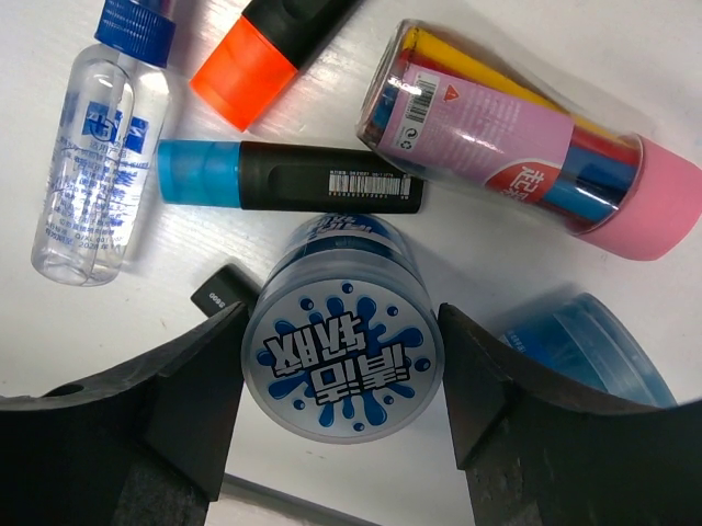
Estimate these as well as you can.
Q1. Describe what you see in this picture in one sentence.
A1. A dark two-fingered gripper is around a round container with a blue splash design on its lid, above a white surface with markers, a clear bottle and other containers.

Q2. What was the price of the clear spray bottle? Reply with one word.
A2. Unknown

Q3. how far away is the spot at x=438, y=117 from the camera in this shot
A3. 133 mm.

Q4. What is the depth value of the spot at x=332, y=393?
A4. 130 mm.

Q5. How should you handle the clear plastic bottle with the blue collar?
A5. Grip it gently around the body so the thin plastic isn't squeezed.

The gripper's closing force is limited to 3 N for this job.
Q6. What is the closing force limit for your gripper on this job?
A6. 3 N

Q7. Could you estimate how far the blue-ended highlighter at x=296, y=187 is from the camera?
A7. 169 mm.

